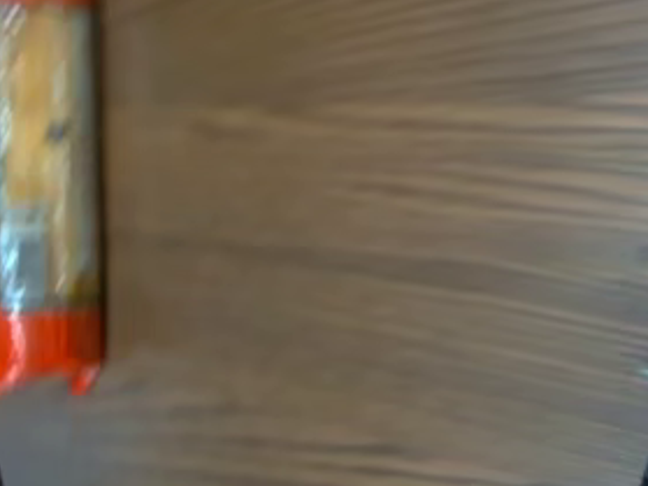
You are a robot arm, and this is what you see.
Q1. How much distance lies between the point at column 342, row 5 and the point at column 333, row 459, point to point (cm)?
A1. 22.8 cm

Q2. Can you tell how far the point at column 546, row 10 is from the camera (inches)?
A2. 12.1 in

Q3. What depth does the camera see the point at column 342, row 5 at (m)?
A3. 0.364 m

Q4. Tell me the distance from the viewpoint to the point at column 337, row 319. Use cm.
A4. 38.2 cm

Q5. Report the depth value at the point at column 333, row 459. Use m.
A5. 0.391 m

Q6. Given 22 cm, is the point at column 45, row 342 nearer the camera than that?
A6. No

